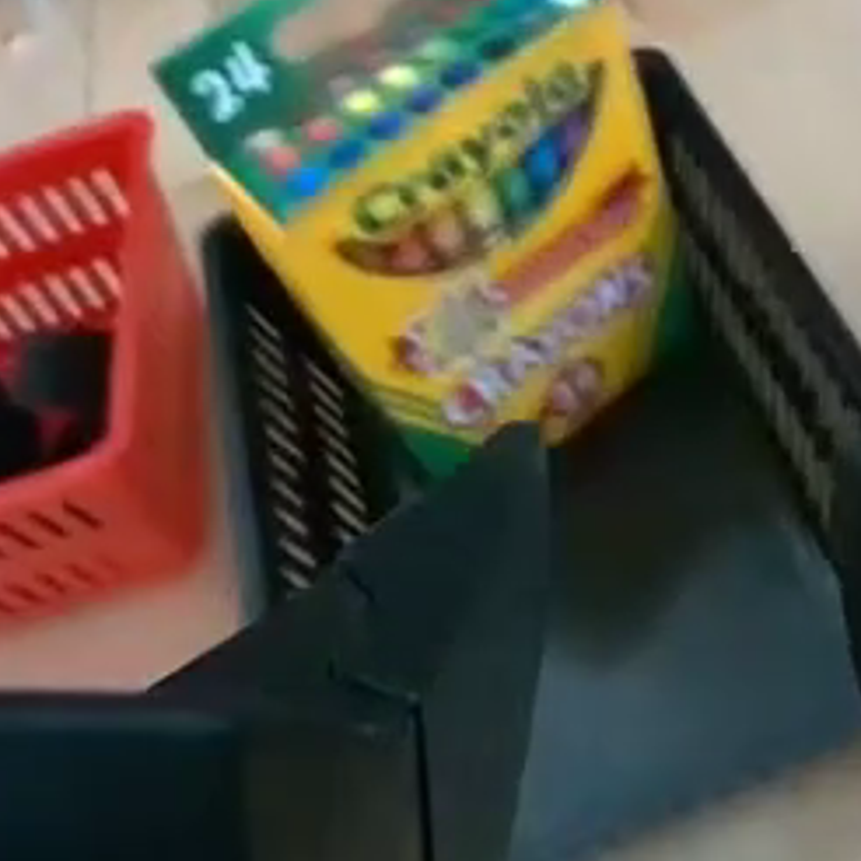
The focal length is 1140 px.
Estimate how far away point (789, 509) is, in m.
0.238
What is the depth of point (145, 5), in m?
0.444
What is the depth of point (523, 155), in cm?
20.2
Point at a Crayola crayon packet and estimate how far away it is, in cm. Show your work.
Pixel: (449, 215)
Edges: (290, 294), (635, 72)
Size in pixels = sqrt((635 - 290)**2 + (294 - 72)**2) = 410 px
Real size ~ 7.4 cm
Depth = focal length * real size / size in pixels = 1140 * 7.4 / 410 = 20.6 cm
